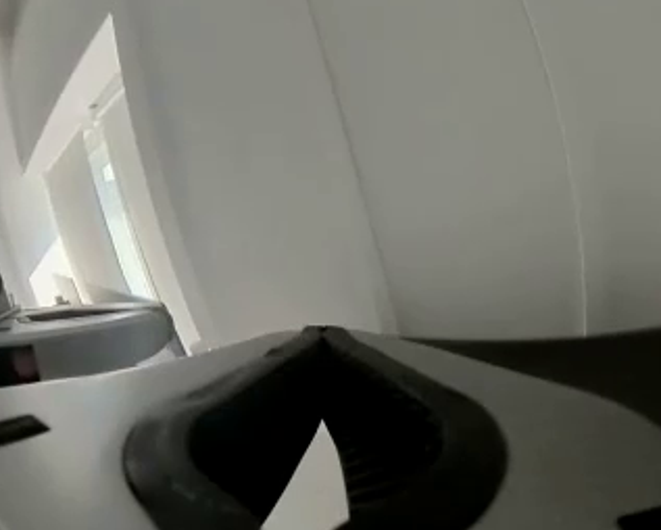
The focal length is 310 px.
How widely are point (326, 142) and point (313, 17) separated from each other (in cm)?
19.7

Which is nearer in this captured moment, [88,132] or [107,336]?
[107,336]

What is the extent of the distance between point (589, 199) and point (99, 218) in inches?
72.82

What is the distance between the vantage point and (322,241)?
526 millimetres

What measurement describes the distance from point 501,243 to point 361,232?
20.0 centimetres

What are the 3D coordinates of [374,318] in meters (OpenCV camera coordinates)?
(0.072, 0.089, 0.539)

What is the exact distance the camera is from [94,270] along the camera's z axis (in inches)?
65.11

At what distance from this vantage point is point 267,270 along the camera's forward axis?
0.61m

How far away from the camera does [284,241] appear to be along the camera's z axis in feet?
1.85

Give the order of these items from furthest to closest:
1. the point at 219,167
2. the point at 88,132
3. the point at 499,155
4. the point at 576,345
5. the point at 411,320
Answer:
the point at 88,132 > the point at 219,167 > the point at 411,320 > the point at 499,155 > the point at 576,345

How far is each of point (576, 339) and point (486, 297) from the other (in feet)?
0.54

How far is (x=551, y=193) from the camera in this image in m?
0.34

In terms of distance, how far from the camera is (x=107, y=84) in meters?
0.96

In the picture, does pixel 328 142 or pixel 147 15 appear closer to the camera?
pixel 328 142

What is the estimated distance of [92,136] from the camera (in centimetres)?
121.1

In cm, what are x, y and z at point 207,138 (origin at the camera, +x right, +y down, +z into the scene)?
(-24.8, -24.1, 56.2)

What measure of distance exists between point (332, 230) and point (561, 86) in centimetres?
38.0

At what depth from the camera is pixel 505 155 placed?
1.129 ft

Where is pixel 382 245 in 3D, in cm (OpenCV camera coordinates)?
(7.9, -2.8, 47.7)

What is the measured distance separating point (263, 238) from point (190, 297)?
13.15 inches

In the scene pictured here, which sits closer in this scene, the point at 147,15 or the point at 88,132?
the point at 147,15

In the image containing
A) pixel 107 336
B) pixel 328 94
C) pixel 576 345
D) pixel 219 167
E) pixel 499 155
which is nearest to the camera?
pixel 107 336

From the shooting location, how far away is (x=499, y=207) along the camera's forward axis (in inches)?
14.75
